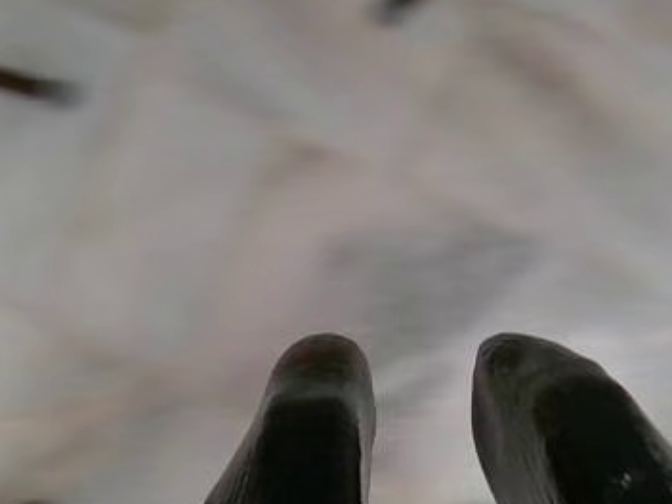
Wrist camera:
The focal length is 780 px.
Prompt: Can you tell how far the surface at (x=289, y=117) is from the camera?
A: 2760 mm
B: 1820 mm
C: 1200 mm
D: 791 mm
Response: D

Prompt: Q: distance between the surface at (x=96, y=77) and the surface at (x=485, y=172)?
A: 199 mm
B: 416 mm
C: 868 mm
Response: B

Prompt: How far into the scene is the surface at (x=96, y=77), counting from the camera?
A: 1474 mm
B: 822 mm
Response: B

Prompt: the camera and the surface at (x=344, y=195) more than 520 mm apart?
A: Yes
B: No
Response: A

